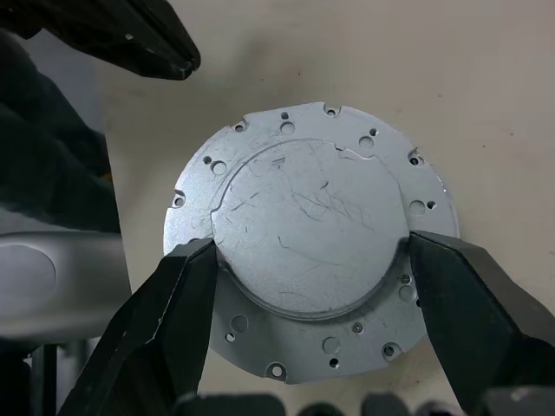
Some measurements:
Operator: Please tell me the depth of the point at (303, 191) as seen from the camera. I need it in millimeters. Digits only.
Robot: 102
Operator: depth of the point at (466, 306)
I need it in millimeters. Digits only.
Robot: 71
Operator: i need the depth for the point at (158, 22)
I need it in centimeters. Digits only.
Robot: 10.5
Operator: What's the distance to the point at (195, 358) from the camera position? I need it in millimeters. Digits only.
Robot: 77
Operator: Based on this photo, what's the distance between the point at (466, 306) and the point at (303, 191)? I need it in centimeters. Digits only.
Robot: 5.1
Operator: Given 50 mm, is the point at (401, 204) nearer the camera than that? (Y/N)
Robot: N
